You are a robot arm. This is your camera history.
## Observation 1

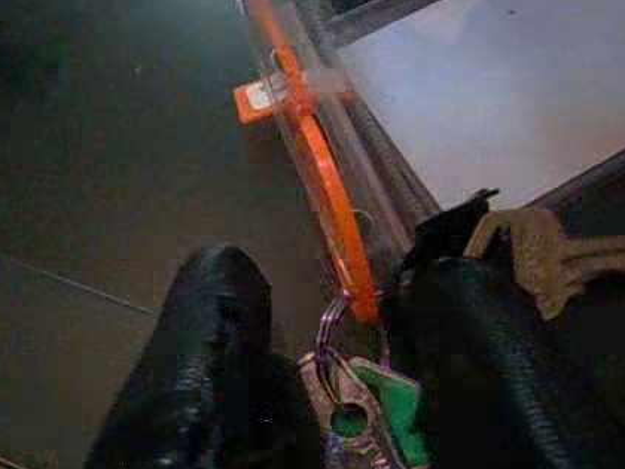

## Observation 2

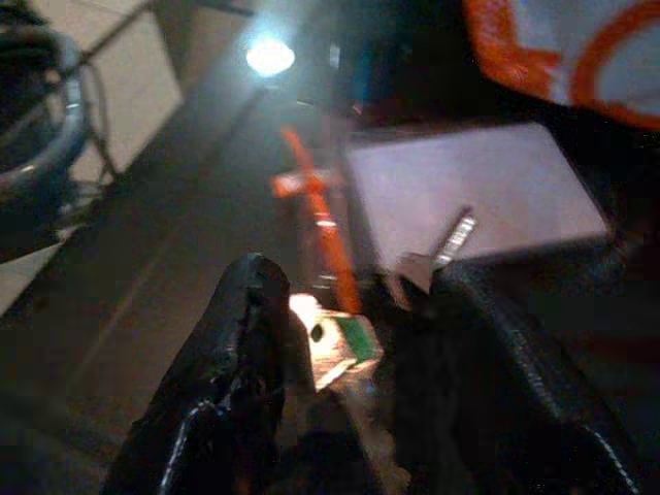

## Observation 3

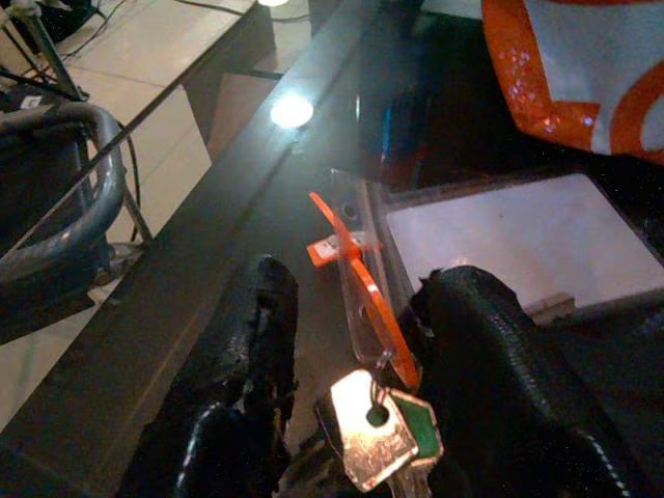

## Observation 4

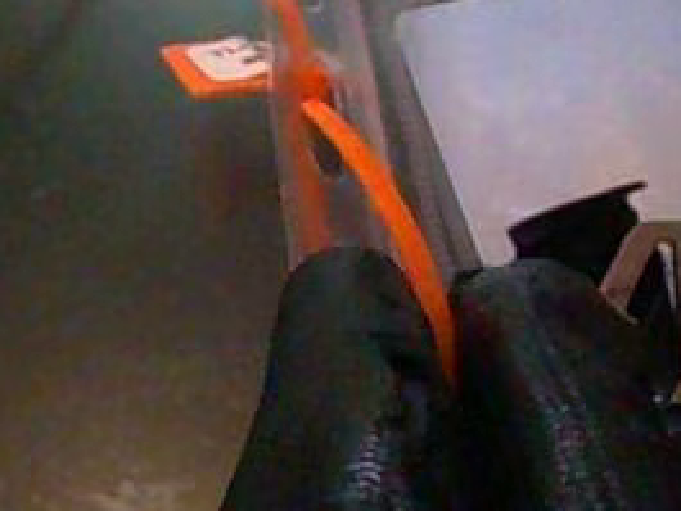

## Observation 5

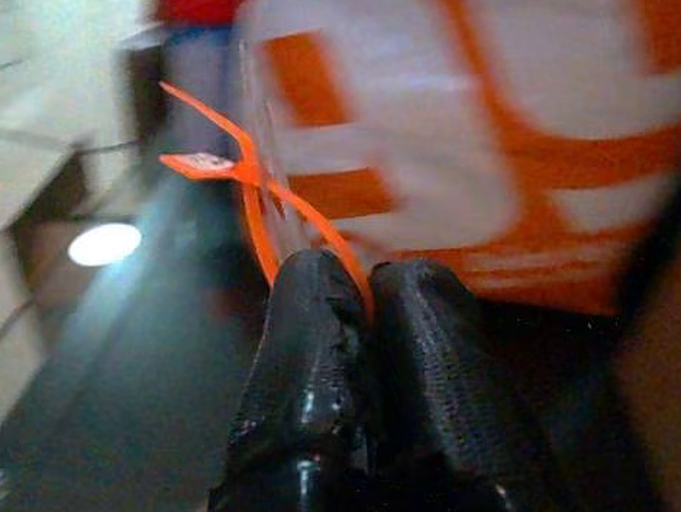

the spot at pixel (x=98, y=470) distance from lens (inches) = 12.6
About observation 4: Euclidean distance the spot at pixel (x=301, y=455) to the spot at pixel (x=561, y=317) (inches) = 1.0
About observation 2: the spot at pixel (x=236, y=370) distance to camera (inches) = 2.5
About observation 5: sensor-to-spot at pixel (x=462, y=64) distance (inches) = 11.5
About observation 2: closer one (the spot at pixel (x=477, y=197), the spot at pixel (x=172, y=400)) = spot at pixel (x=172, y=400)
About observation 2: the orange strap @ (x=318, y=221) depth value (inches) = 5.1
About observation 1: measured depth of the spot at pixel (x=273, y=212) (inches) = 4.9
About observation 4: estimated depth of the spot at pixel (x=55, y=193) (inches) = 7.1
